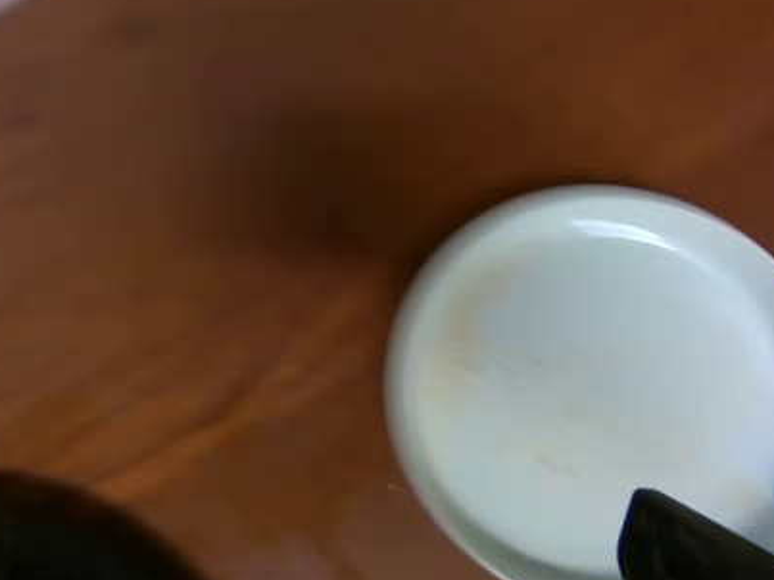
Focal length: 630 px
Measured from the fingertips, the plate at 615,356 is 9.9 in away.
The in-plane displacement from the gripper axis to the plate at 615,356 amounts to 5.8 in right and 2.8 in down.
